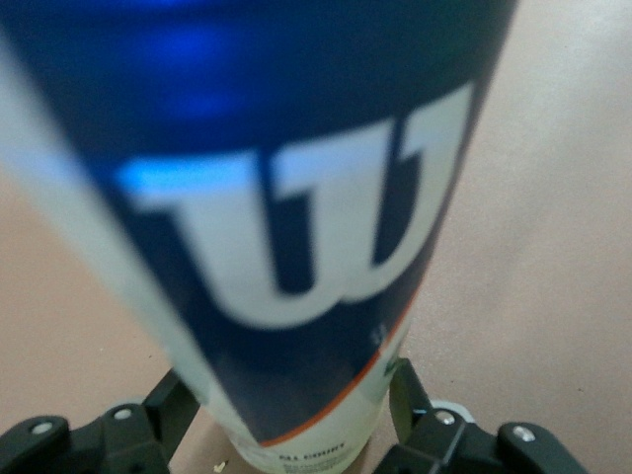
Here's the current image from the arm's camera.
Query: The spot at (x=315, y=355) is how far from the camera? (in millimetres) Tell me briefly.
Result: The spot at (x=315, y=355) lies at roughly 91 millimetres from the camera.
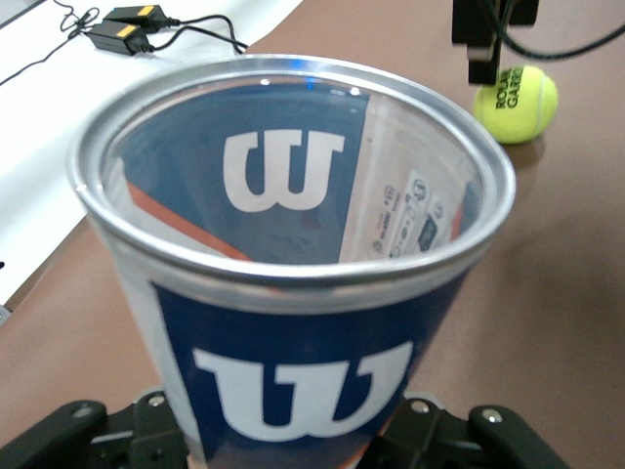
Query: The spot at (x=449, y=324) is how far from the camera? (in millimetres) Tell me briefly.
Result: The spot at (x=449, y=324) lies at roughly 281 millimetres from the camera.
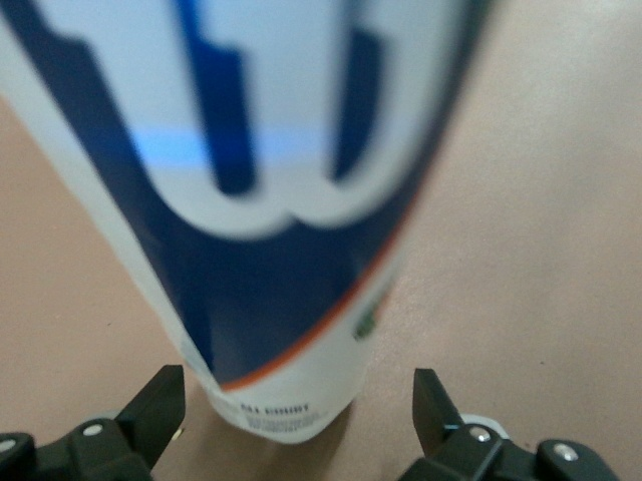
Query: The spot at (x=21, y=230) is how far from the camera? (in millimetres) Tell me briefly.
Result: The spot at (x=21, y=230) lies at roughly 252 millimetres from the camera.
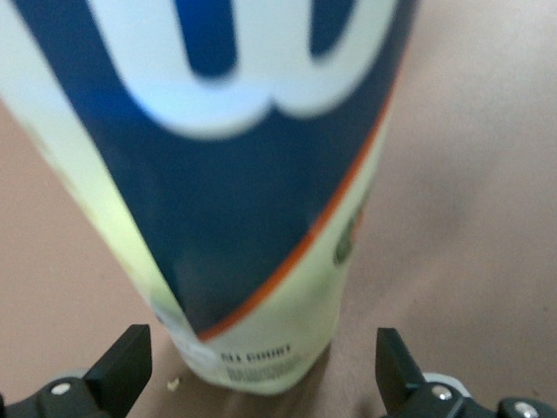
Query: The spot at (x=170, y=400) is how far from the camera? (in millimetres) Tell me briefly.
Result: The spot at (x=170, y=400) lies at roughly 174 millimetres from the camera.
